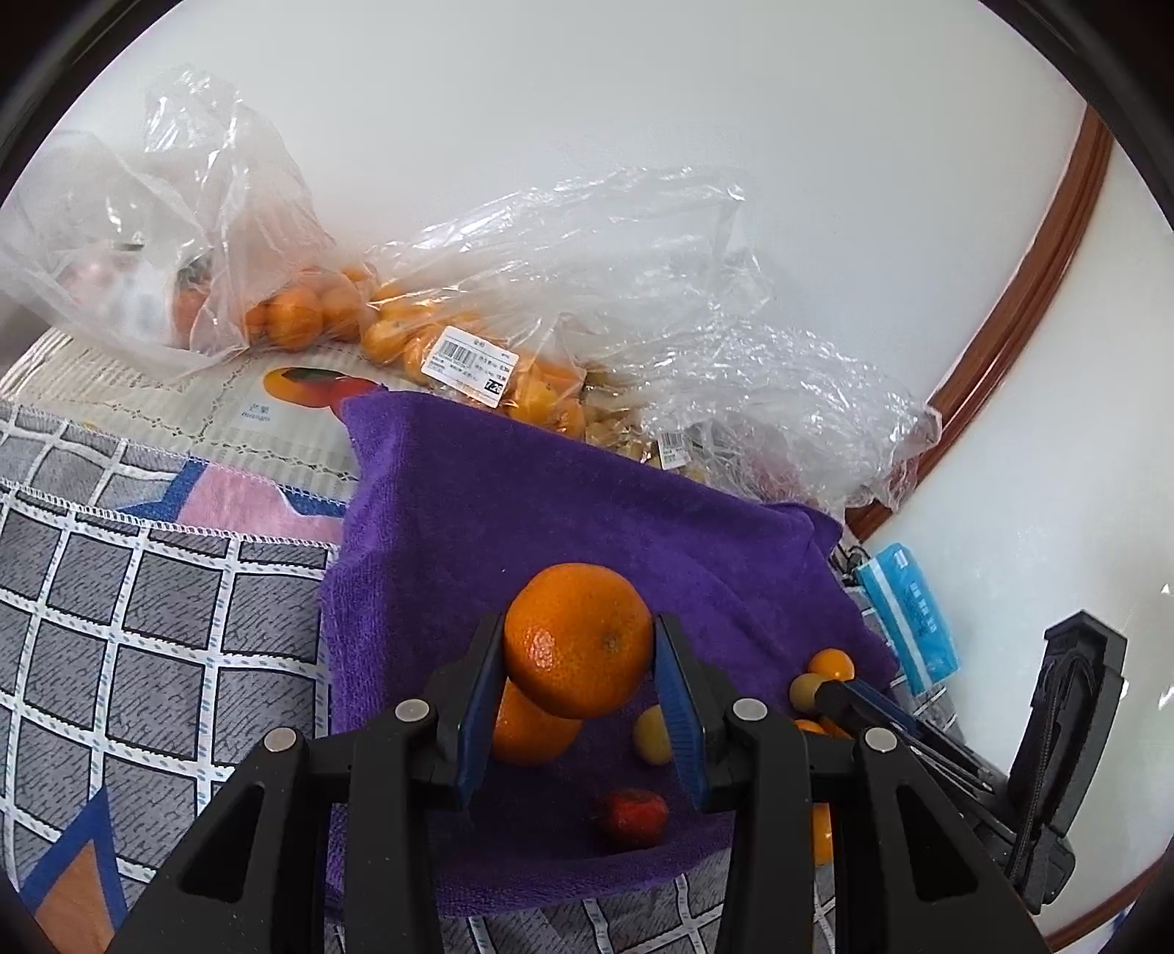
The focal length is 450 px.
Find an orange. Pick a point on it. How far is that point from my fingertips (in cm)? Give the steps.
Where the fingertips would meet: at (578, 628), depth ≈ 13.1 cm
Orange: at (577, 643), depth ≈ 10.2 cm
Ahead = object depth − fingertip depth = 10.2 − 13.1 = -2.9 cm
Right of the fingertips ≈ 0.0 cm
Down from the fingertips ≈ -0.4 cm
Distance = √(ahead² + right² + down²) = √((-2.9)² + 0.0² + (-0.4)²) = 2.9 cm
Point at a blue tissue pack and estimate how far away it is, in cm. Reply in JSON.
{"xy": [890, 577], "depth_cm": 38.1}
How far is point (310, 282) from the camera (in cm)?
22.8
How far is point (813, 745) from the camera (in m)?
0.069
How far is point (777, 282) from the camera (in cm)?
37.5
